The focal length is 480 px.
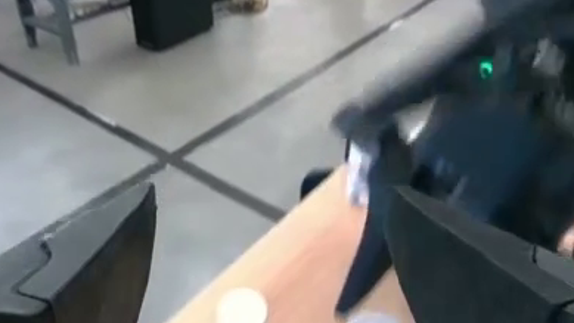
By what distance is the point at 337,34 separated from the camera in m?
3.473

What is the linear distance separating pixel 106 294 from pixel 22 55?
372.5cm

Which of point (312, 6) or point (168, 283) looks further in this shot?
point (312, 6)

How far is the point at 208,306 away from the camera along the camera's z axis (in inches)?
13.53

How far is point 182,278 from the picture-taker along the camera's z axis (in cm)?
163.8

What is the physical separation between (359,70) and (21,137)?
1988mm

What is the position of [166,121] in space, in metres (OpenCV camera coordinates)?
(-0.643, -0.211, 2.474)

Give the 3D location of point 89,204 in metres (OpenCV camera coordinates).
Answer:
(-0.823, 0.178, 1.927)

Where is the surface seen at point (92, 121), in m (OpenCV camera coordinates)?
(-1.049, -0.213, 2.468)

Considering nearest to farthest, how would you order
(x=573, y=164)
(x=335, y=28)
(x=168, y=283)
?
1. (x=573, y=164)
2. (x=168, y=283)
3. (x=335, y=28)

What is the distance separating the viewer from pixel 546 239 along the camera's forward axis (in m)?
0.197

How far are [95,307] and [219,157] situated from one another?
2.176 metres

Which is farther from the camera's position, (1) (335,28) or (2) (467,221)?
(1) (335,28)

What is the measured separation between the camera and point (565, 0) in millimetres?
167

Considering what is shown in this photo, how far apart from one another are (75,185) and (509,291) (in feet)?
7.159

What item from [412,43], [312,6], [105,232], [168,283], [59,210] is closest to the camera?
[105,232]

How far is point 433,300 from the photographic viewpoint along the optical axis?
91 mm

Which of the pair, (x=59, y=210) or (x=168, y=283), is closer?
(x=168, y=283)

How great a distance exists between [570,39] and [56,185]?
2168 millimetres

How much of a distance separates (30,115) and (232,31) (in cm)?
161.8

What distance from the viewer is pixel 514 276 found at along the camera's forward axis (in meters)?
0.070

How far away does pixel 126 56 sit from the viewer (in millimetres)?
3165

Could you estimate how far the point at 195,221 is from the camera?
1865 millimetres
